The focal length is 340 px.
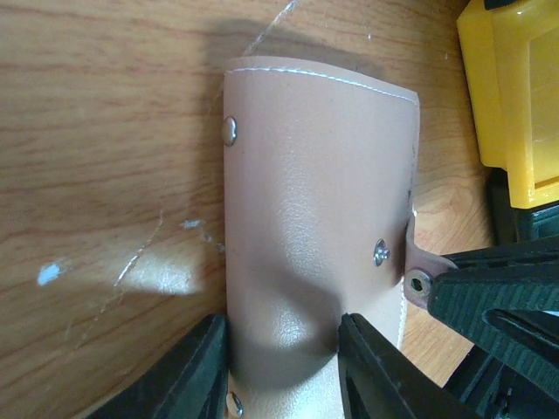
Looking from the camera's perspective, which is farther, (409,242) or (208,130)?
(409,242)

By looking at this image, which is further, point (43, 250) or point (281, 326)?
point (281, 326)

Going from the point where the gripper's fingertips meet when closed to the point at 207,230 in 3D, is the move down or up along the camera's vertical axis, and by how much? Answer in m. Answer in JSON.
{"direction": "up", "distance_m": 0.029}

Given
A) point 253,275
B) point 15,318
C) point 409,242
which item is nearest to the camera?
point 15,318

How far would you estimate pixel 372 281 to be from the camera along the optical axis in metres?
0.112

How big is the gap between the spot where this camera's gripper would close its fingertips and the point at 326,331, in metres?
0.013

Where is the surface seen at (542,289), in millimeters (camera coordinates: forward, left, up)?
(86, -68, -20)

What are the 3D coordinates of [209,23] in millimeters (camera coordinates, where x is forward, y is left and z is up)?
(82, 16, 45)

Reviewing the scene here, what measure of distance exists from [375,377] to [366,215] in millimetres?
50

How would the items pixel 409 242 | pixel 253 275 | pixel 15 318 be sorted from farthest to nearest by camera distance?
pixel 409 242 → pixel 253 275 → pixel 15 318

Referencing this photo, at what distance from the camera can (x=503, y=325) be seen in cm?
10.0

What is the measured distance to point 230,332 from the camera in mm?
91

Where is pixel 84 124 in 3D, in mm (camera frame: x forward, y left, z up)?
(68, 38, 17)

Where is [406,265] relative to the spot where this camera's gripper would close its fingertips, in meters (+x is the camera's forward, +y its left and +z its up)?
(0.021, -0.043, 0.016)

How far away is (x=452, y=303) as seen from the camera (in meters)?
0.101

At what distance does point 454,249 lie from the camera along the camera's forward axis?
218 mm

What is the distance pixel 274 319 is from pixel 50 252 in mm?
52

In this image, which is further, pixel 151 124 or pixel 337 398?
pixel 337 398

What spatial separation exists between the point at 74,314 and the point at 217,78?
0.208ft

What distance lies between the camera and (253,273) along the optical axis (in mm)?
85

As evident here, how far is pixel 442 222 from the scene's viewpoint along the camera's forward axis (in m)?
0.197

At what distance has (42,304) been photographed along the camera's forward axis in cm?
6.7

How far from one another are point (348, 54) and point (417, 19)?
0.052m

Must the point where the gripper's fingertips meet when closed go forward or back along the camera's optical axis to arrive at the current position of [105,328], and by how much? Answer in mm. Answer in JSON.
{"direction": "back", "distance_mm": 18}

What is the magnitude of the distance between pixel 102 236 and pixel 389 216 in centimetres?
8.7

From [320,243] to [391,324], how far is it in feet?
0.203

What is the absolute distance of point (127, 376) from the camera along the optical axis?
0.082 meters
